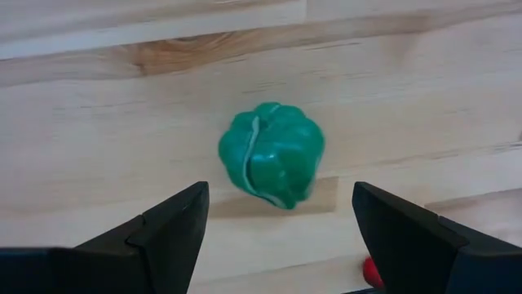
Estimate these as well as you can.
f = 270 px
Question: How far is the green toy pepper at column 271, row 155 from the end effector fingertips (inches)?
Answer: 0.8 inches.

